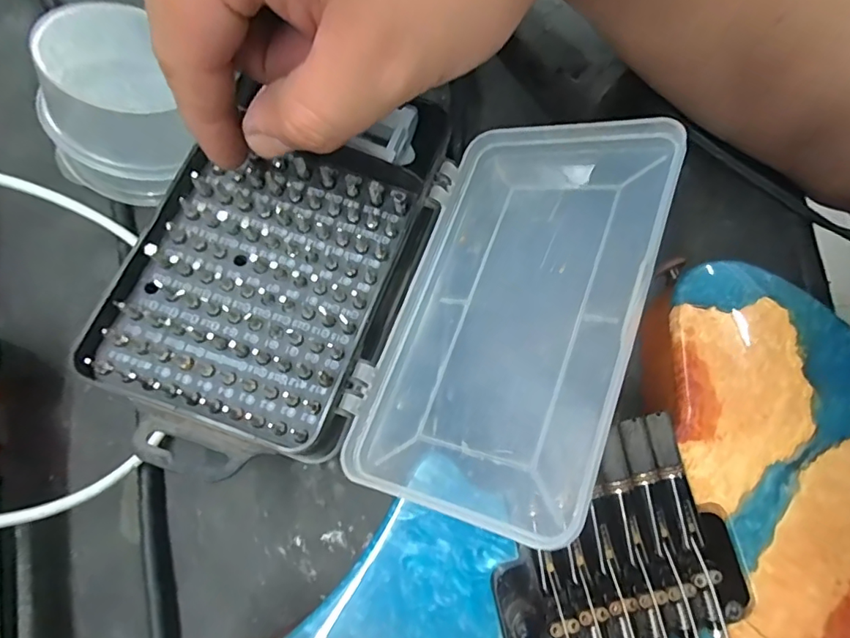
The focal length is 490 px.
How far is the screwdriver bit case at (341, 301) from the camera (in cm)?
18.5
